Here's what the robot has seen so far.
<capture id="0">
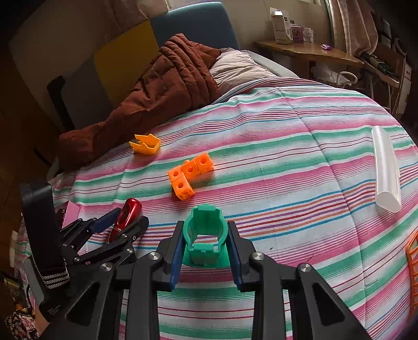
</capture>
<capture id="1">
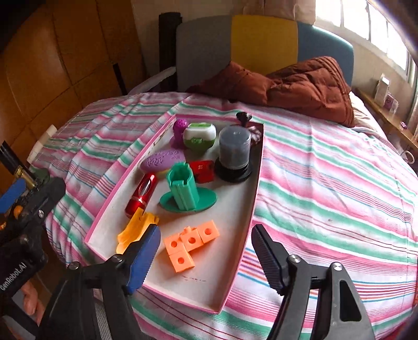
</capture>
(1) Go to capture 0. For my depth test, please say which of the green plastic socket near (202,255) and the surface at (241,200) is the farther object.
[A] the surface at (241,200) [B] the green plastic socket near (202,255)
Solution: [A] the surface at (241,200)
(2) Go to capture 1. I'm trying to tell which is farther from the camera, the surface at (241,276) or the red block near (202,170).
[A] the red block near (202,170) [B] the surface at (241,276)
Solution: [A] the red block near (202,170)
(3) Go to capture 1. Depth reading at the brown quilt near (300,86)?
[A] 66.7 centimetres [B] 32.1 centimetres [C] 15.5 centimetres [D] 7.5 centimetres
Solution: [B] 32.1 centimetres
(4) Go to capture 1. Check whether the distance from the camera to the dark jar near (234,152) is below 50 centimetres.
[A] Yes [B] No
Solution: [A] Yes
